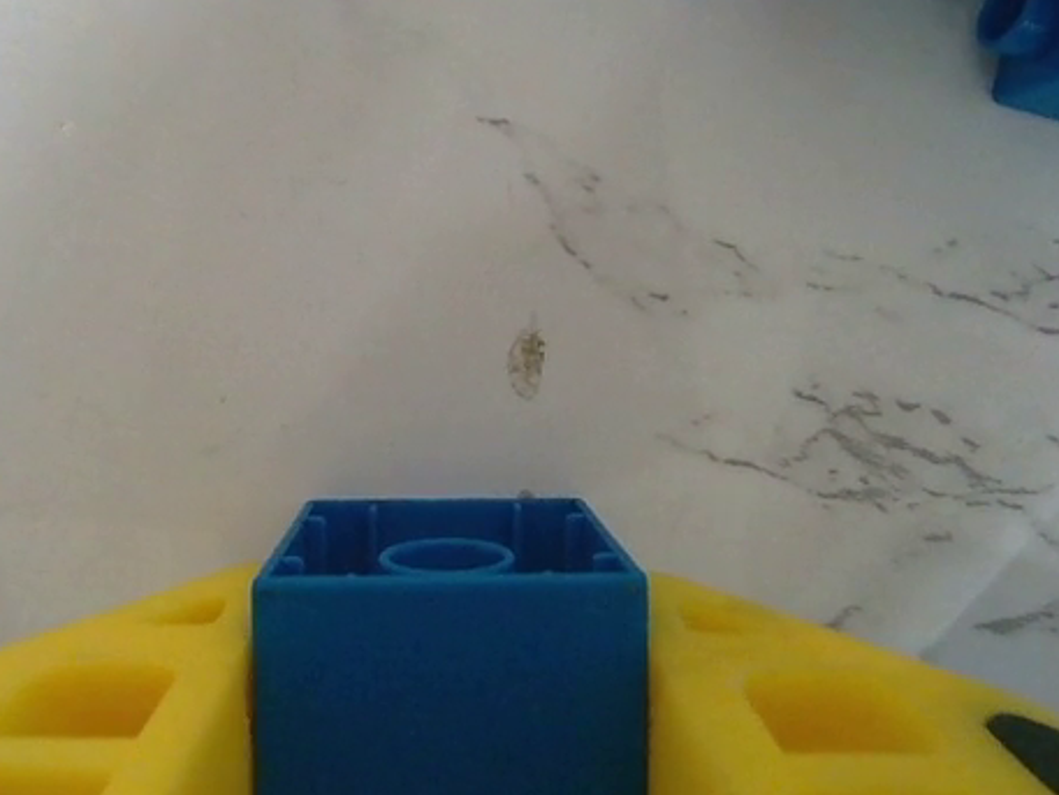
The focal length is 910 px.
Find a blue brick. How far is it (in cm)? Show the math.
Location: (448, 728)
Edge pixels: (253, 694), (647, 694)
Apparent size = 647 − 253 = 394 px
Actual size ≈ 3.3 cm
Distance = focal length × actual size ÷ apparent size = 910 × 3.3 ÷ 394 = 7.6 cm
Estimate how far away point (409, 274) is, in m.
0.103
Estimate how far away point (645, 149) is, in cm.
10.4
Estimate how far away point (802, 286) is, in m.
0.105
